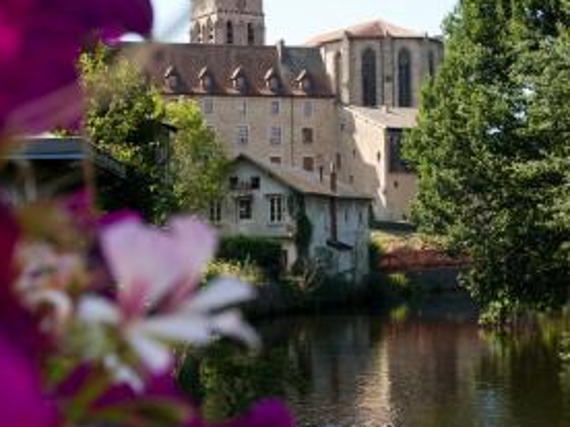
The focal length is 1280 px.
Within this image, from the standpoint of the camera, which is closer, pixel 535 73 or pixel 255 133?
pixel 535 73

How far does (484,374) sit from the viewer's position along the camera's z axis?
27.1 metres

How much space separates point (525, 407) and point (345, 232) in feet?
117

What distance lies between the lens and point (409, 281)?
2155 inches

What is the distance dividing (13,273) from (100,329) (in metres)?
0.07

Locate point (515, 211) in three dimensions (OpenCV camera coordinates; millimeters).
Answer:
(5873, -53, 32566)

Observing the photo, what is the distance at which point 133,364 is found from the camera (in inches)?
24.1

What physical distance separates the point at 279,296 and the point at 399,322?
18.0ft

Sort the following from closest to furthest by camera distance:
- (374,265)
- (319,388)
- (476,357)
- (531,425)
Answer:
(531,425) < (319,388) < (476,357) < (374,265)

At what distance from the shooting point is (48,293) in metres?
0.61

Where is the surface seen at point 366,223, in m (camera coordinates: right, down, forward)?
(3.84, 0.49, 60.36)

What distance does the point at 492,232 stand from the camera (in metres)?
32.2

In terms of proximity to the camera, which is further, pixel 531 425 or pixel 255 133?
pixel 255 133

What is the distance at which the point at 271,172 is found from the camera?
53556 millimetres

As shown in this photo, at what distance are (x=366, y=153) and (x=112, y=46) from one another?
2998 inches

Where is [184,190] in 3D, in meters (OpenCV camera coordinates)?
(-3.02, -0.68, 38.98)

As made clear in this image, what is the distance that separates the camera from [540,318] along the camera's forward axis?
41.2 m

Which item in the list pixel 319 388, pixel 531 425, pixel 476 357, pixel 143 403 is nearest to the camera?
pixel 143 403

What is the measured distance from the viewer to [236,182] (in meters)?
53.2

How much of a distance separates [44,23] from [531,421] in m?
20.8

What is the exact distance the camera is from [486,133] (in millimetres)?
34138

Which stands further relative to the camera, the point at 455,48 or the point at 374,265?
the point at 374,265

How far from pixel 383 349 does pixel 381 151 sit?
1686 inches
